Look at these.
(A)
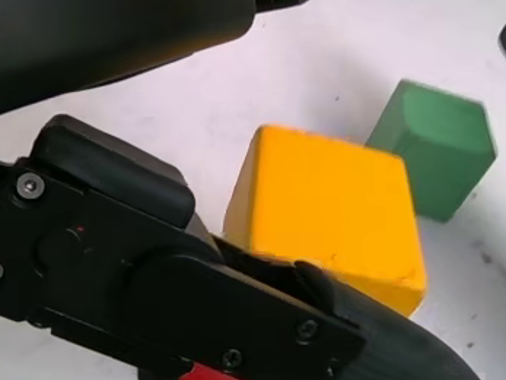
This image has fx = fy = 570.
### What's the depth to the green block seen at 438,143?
Approximately 27.8 centimetres

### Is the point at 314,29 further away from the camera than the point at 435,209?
Yes

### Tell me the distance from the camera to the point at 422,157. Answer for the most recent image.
Approximately 28.4 centimetres

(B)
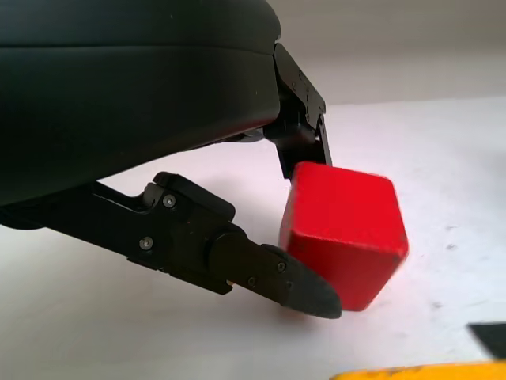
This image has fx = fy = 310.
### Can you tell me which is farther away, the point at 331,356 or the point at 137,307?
The point at 137,307

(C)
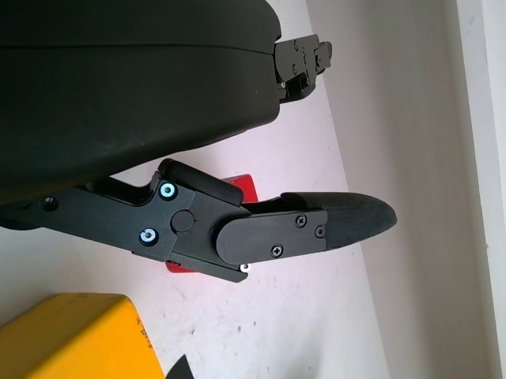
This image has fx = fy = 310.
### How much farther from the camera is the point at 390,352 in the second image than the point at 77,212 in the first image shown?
5.6 centimetres

